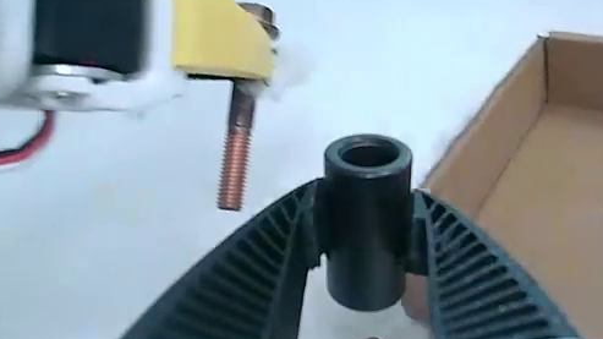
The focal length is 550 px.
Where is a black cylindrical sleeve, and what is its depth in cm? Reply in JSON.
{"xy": [366, 252], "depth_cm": 12.2}
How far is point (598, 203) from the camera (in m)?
0.23
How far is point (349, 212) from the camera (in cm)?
11.9
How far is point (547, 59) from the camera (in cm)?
27.8
